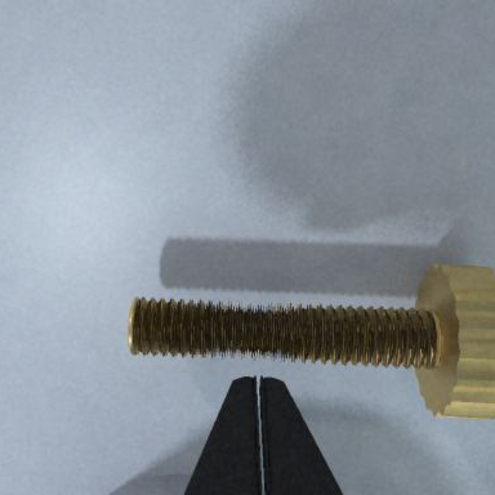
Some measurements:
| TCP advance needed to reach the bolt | 1.5 centimeters |
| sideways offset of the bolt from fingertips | 4.3 centimeters to the right |
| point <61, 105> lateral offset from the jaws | 5.0 centimeters to the left |
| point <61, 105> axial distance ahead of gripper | 5.3 centimeters |
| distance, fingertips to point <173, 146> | 6.3 centimeters |
